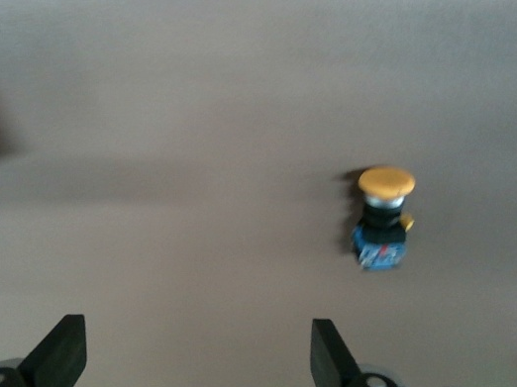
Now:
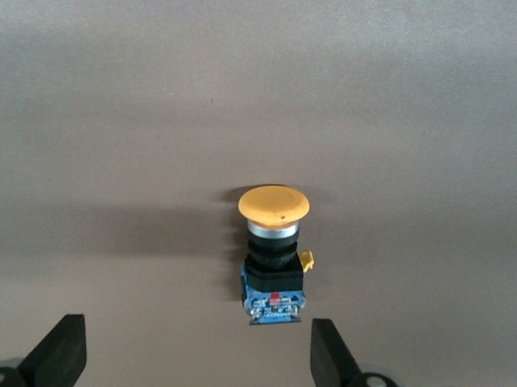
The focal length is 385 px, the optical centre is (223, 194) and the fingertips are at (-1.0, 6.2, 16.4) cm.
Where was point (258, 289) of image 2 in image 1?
[373, 242]
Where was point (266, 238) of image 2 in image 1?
[380, 208]
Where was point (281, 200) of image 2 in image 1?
[393, 178]
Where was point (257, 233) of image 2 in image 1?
[372, 203]
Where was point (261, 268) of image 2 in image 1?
[375, 228]
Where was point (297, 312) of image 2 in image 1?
[398, 262]
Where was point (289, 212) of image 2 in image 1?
[400, 187]
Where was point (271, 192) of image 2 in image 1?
[385, 172]
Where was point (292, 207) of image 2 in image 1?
[402, 184]
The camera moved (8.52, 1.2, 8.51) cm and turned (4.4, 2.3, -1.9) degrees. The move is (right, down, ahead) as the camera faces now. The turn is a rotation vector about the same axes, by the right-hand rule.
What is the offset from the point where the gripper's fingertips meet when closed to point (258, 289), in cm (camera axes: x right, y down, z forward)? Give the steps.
In image 1: (373, 242)
Lens distortion: small
Corrected for the turn = (373, 242) rotated by (-4.4, -2.3, 1.9) degrees = (355, 276)
Shift in x = 355 - 258 = 97 px
Pixels from centre = 355 - 223 = 132 px
Depth = (focal length * move right - pixels from centre * move ahead) / shift = (385 * 8.52 - 132 * 8.51) / 97 = (3280.2 - 1123.32) / 97 = 2156.88 / 97 = 22.2 cm
Right of the camera = (x - centre x) * depth / focal length = (258 - 223) * 22.2 / 385 = 2.0 cm
Down from the camera = (y - centre y) * depth / focal length = (289 - 194) * 22.2 / 385 = 5.5 cm
From the fingertips = (right, down, depth) - fingertips = (2.0, 5.5, 22.2) - (-1.0, 6.2, 16.4) = (3.0, -0.7, 5.8) cm
Would closing now pinch that exact spot? no
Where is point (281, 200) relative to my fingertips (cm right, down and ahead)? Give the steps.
In image 1: (393, 178)
Lens distortion: small
Corrected for the turn = (393, 178) rotated by (-4.4, -2.3, 1.9) degrees = (375, 213)
Shift in x = 375 - 281 = 94 px
Pixels from centre = 375 - 223 = 152 px
Depth = (focal length * move right - pixels from centre * move ahead) / shift = (385 * 8.52 - 152 * 8.51) / 94 = (3280.2 - 1293.52) / 94 = 1986.68 / 94 = 21.1 cm
Right of the camera = (x - centre x) * depth / focal length = (281 - 223) * 21.1 / 385 = 3.2 cm
Down from the camera = (y - centre y) * depth / focal length = (200 - 194) * 21.1 / 385 = 0.3 cm
From the fingertips = (right, down, depth) - fingertips = (3.2, 0.3, 21.1) - (-1.0, 6.2, 16.4) = (4.2, -5.9, 4.7) cm
Would closing now pinch that exact spot? no
